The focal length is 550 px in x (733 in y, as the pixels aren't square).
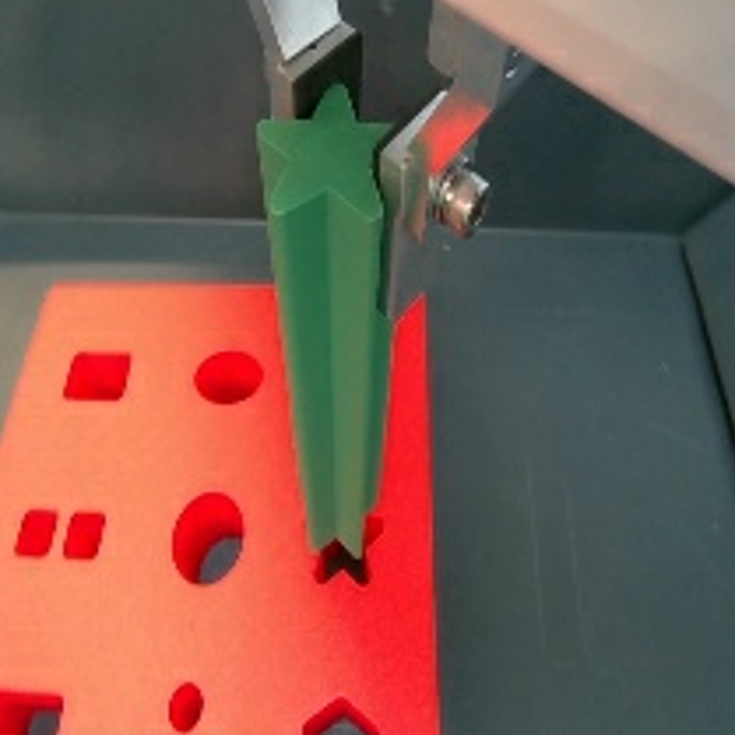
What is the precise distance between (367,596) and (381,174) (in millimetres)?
172

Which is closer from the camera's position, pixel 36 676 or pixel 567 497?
pixel 36 676

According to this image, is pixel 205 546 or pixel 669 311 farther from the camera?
pixel 669 311

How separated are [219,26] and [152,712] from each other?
0.285 metres

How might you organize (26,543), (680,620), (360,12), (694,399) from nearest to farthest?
(26,543) < (680,620) < (360,12) < (694,399)

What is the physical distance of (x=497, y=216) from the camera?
401 millimetres

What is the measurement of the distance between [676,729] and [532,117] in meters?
0.267

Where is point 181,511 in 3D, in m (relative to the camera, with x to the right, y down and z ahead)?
(-0.092, 0.053, 0.264)

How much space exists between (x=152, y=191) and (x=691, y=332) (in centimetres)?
38.3

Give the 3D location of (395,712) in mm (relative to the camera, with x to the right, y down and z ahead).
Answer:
(11, 108, 230)

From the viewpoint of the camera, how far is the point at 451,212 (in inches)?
4.59

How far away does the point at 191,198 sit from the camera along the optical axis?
15.94 inches

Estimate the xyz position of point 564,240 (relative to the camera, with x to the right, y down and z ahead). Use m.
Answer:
(0.141, -0.068, 0.402)

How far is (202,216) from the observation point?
0.414 meters

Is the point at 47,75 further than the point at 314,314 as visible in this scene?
Yes

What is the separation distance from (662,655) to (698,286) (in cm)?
18.8

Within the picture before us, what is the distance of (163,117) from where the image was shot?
0.367 metres

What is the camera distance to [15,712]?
0.811 ft

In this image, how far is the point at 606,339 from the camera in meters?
0.367

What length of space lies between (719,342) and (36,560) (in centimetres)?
39.9

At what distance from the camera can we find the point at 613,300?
38.0cm

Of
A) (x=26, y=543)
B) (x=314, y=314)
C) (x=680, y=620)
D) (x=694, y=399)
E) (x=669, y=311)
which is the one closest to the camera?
(x=314, y=314)

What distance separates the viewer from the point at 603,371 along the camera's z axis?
35.8 centimetres
